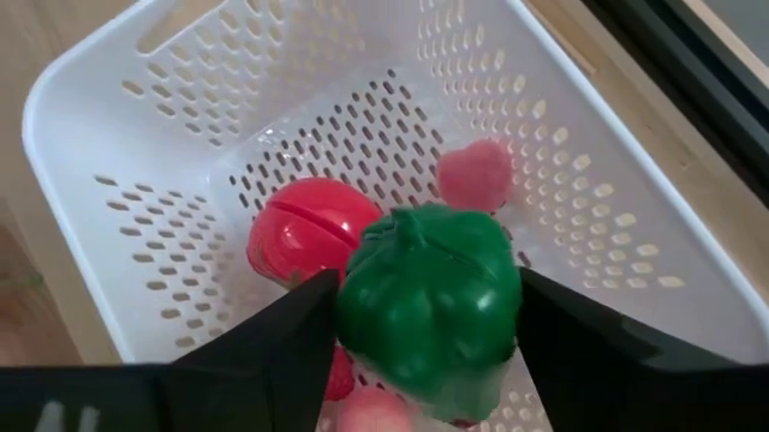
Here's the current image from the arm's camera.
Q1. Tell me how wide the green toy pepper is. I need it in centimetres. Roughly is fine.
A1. 4 cm

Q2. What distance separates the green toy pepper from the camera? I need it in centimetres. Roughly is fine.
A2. 8 cm

